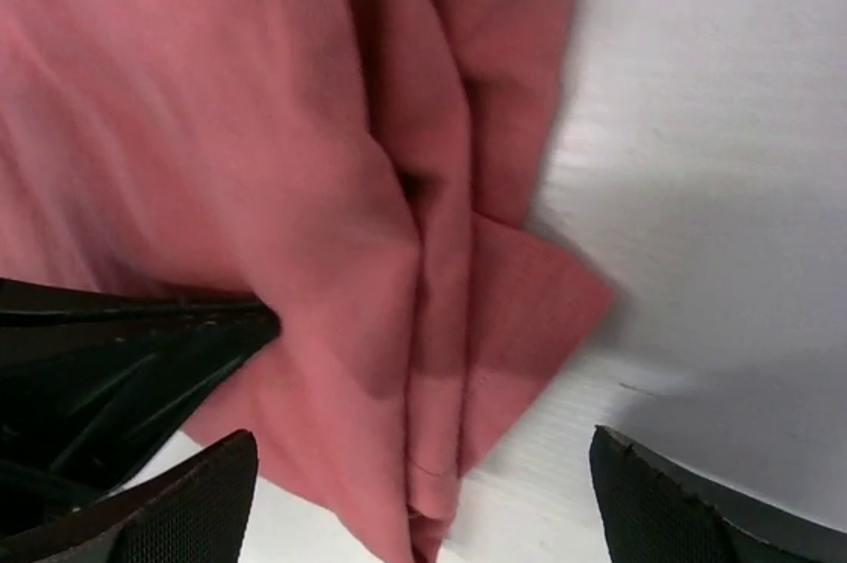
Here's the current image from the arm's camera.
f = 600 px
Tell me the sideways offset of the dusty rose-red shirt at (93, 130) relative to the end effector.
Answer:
10.6 centimeters to the left.
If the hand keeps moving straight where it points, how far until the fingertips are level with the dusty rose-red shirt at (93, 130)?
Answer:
Approx. 9.3 centimeters.
